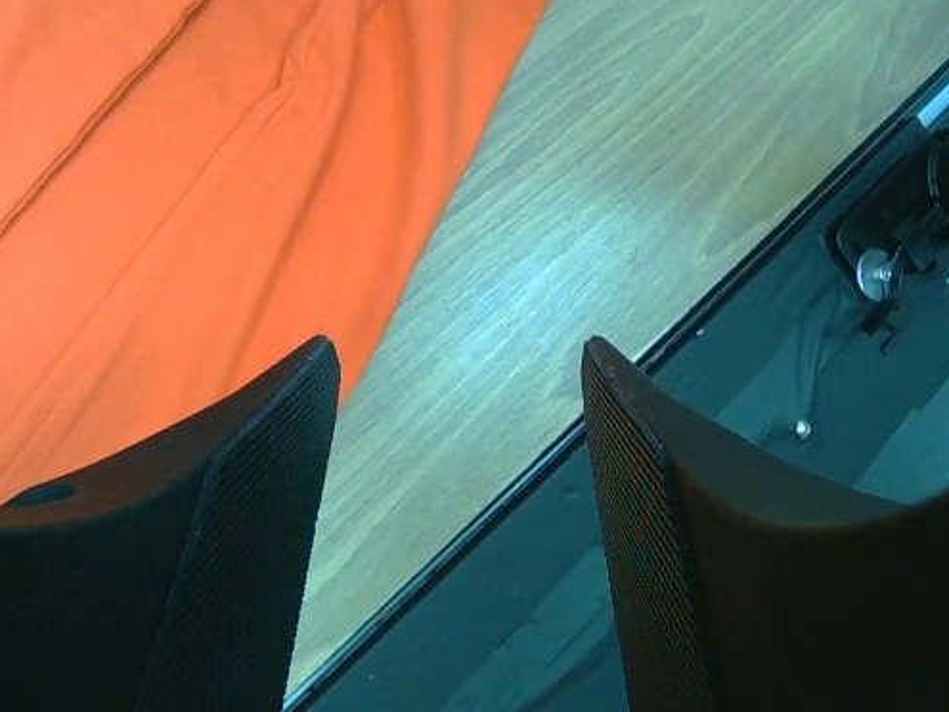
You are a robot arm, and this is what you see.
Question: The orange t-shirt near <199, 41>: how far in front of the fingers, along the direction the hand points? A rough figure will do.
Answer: 0.18 m.

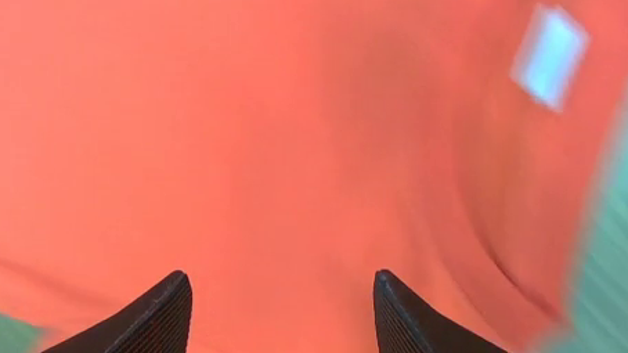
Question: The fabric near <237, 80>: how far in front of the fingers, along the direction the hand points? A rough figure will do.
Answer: 0.12 m.

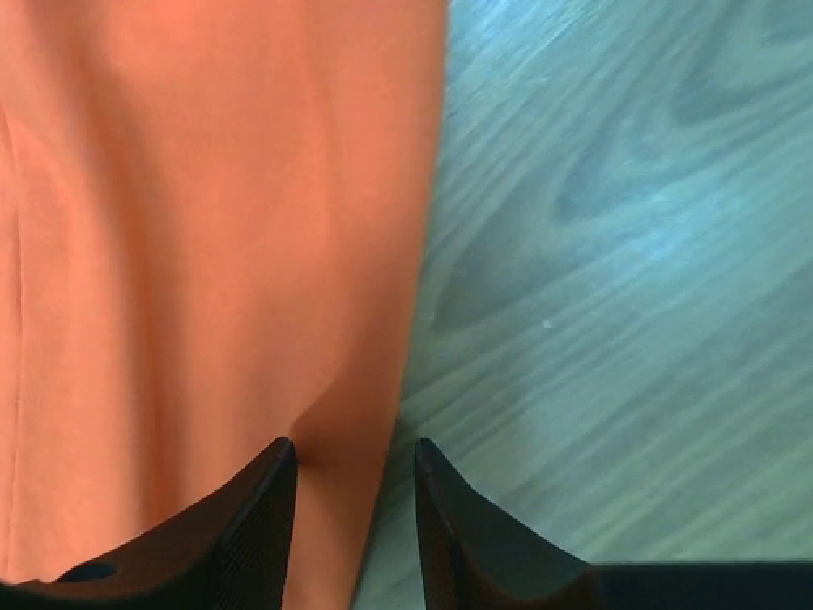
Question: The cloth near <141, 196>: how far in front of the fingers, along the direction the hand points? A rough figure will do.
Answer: 0.04 m.

